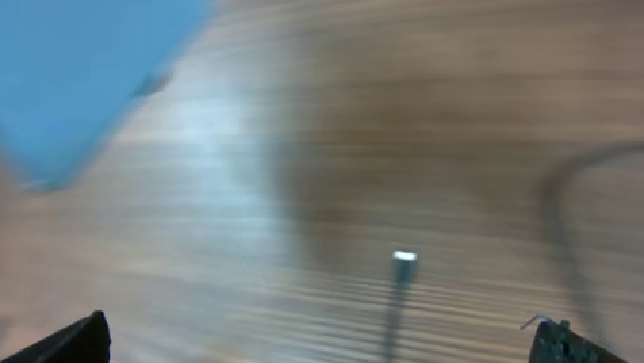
how far is the surface at (432, 159) from the surface at (447, 293) in real life
[1] 34.0 cm [2] 19.8 cm [3] 58.2 cm [4] 11.6 cm

4

What's the distance to the surface at (424, 106) from the camera position?
[1] 75.1 cm [2] 39.8 cm

2

Which is the more distant of the surface at (92, 252) and the surface at (447, 293)?
[1] the surface at (447, 293) [2] the surface at (92, 252)

2

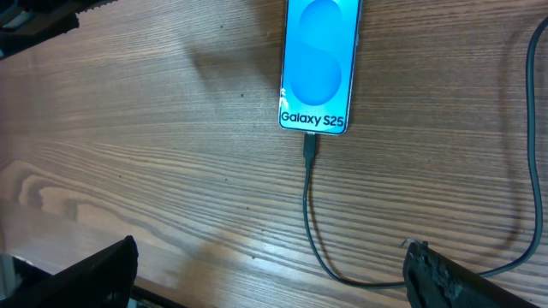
how far is the surface at (76, 74) from the surface at (527, 43) in real life
[1] 25.8 cm [2] 55.0 cm [3] 5.7 cm [4] 12.1 cm

2

What's the distance to the surface at (62, 165) from the camera position?
[1] 28.2 cm [2] 49.5 cm

2

Which is the more distant of the surface at (484, 289) and the surface at (92, 240)?
[1] the surface at (92, 240) [2] the surface at (484, 289)

1

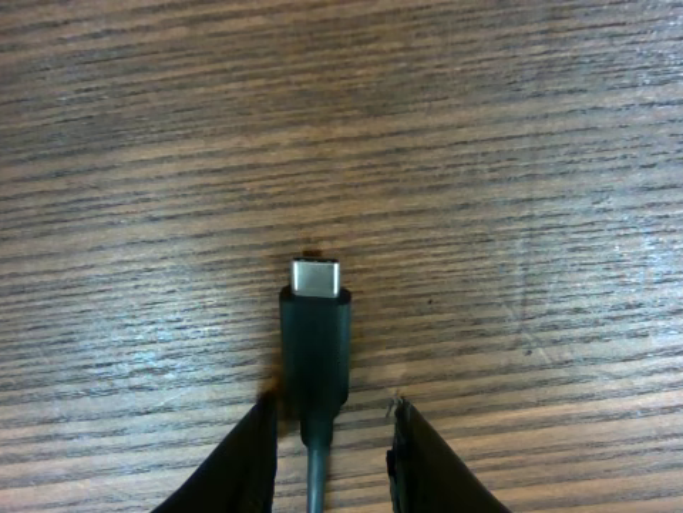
how far is the surface at (323, 486) from the surface at (407, 240) in real life
[1] 2.9 cm [2] 4.2 cm [3] 6.1 cm [4] 8.8 cm

3

What's the distance to the surface at (181, 223) from the camera position?
[1] 4.1 cm [2] 7.7 cm

2

Which is the more distant of the surface at (407, 240) and the surface at (93, 476)?
[1] the surface at (93, 476) [2] the surface at (407, 240)

1

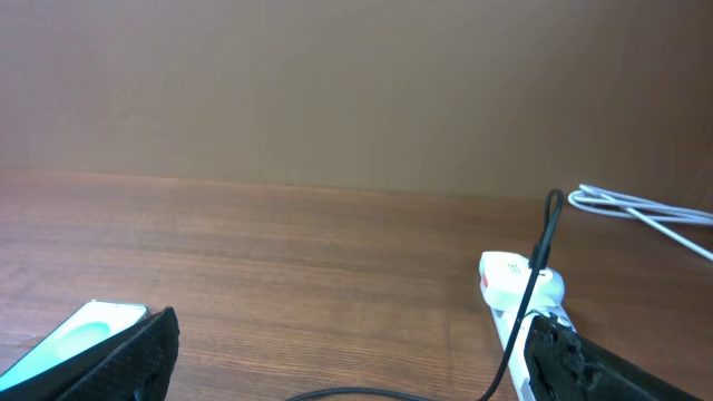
how far is the surface at (709, 177) from the surface at (462, 233) in real life
[1] 42.7 cm [2] 67.7 cm

1

What's the distance to the surface at (54, 107) from the camera position?
[1] 116.0 cm [2] 34.6 cm [3] 212.3 cm [4] 63.4 cm

4

